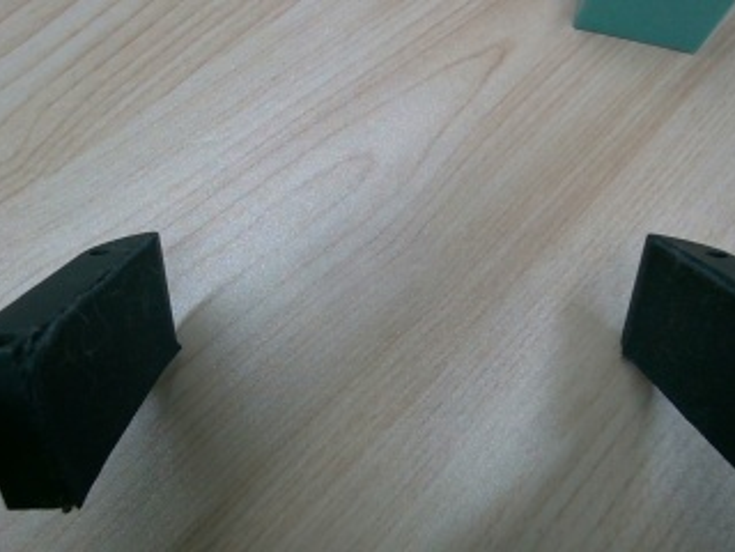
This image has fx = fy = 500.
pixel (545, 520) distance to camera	8.6 cm
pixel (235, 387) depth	9.4 cm
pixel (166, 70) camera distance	12.3 cm
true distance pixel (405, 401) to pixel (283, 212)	4.7 cm
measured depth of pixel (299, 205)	10.9 cm
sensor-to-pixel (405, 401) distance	9.4 cm
